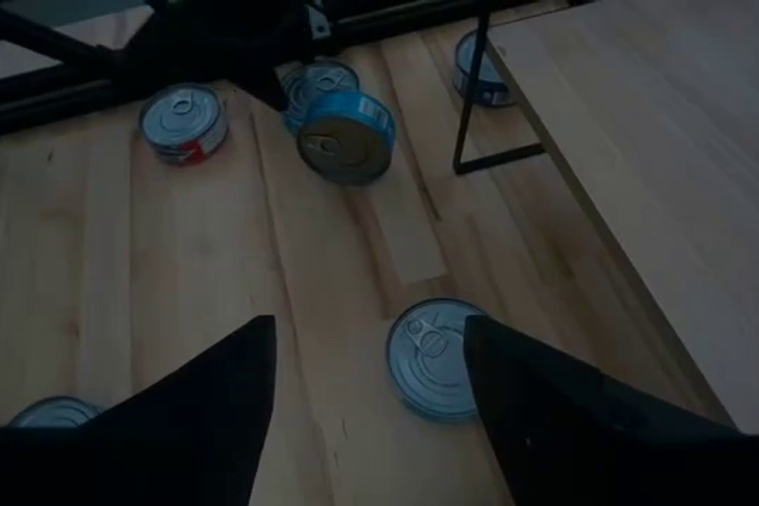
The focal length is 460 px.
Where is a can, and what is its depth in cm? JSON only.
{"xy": [346, 132], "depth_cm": 37.2}
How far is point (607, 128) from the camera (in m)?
0.255
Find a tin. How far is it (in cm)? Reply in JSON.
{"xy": [183, 125], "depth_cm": 45.4}
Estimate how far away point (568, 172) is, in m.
0.248
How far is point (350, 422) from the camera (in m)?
0.335
